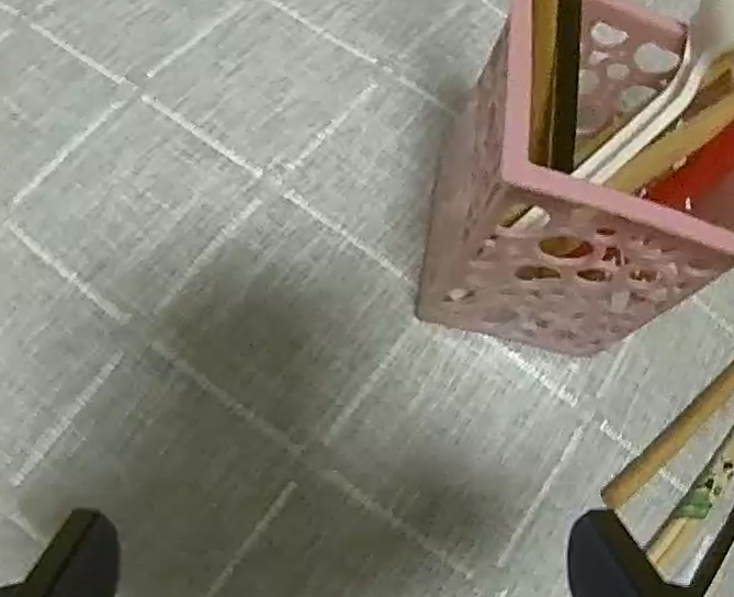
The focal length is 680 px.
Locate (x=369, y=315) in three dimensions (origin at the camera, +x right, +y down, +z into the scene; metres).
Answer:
(0.001, 0.006, 0.227)

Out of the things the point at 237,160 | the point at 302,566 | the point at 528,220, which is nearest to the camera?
the point at 528,220

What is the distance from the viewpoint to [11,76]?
0.771 feet

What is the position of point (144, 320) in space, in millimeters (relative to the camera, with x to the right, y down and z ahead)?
(-72, 7, 211)

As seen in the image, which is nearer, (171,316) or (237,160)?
(171,316)

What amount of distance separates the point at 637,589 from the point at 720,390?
18.1 cm

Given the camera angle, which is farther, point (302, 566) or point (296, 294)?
point (296, 294)

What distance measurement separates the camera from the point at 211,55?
0.255 m

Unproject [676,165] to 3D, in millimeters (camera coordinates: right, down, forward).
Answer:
(89, -39, 177)

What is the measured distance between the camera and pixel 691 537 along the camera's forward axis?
0.717 feet

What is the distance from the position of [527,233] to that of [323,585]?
12.0 cm

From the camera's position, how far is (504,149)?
14.1cm

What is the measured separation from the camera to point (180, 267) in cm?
22.0

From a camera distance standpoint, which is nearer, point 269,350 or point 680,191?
point 680,191

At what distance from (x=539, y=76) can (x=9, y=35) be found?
0.703 feet

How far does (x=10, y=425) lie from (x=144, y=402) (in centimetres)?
4.5

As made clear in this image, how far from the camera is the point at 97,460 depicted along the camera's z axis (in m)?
0.192

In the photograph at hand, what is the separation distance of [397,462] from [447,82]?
0.514ft

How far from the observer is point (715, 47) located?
0.159m

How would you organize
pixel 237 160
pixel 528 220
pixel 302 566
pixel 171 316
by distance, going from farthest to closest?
1. pixel 237 160
2. pixel 171 316
3. pixel 302 566
4. pixel 528 220

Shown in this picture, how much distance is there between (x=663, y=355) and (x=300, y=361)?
14.1cm

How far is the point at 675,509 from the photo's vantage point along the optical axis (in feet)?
0.730

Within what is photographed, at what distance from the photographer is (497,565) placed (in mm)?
205
